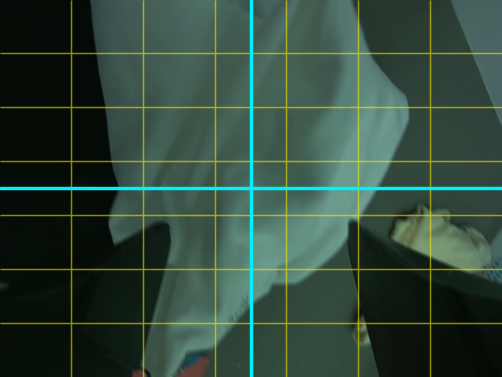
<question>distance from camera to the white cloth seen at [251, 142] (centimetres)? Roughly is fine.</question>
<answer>18</answer>
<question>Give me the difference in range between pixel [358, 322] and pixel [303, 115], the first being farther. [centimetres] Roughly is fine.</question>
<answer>31</answer>
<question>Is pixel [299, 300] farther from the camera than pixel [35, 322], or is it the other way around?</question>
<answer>pixel [299, 300]</answer>
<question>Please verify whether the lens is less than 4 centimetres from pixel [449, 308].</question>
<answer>no</answer>
